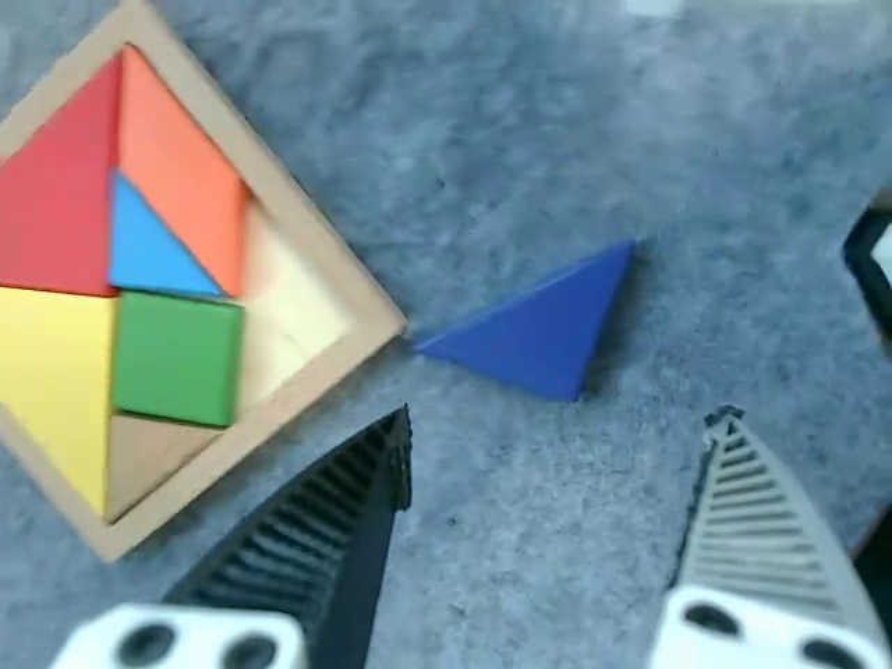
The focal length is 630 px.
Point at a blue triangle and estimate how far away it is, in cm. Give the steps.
Pixel: (534, 342)
Edge pixels: (524, 295), (577, 398)
Apparent size = √((577 − 524)² + (398 − 295)²) = 116 px
True size ≈ 3.1 cm
Distance = focal length × true size / apparent size = 630 × 3.1 / 116 = 16.8 cm
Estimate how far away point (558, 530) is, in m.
0.183
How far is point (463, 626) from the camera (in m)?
0.190
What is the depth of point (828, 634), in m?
0.070
